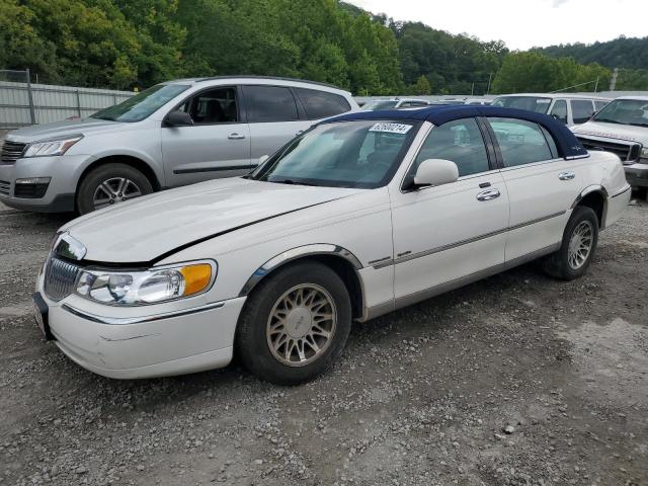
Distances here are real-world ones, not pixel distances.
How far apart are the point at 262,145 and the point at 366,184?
3892mm

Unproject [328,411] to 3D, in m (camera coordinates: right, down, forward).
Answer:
(0.02, 0.91, 2.82)

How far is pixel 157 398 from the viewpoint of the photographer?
2.92 metres

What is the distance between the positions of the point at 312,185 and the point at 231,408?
151 cm

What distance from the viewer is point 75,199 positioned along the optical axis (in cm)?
589

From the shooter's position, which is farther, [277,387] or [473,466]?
[277,387]

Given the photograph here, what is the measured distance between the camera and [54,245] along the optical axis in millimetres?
3197

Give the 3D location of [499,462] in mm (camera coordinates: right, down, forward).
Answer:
(818, 1021, 2443)

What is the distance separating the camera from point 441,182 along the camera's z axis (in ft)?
10.9

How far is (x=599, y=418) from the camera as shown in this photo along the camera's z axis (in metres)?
2.79

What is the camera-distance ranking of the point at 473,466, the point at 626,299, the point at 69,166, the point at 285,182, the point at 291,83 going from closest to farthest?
1. the point at 473,466
2. the point at 285,182
3. the point at 626,299
4. the point at 69,166
5. the point at 291,83

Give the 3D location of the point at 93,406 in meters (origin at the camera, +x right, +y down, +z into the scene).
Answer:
(-1.24, 0.88, 2.83)

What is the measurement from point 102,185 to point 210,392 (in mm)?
3871

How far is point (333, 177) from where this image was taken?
3.56 metres

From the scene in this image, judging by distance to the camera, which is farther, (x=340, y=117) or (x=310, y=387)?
(x=340, y=117)

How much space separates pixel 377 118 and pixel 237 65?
5083cm

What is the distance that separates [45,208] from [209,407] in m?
4.08

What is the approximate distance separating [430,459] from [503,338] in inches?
59.5

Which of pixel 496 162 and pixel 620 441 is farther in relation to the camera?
pixel 496 162

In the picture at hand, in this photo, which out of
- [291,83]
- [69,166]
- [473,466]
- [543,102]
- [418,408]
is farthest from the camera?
[543,102]

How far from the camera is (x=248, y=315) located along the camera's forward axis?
2756mm

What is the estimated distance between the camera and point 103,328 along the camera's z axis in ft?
8.18

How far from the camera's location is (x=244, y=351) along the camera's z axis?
9.25 ft
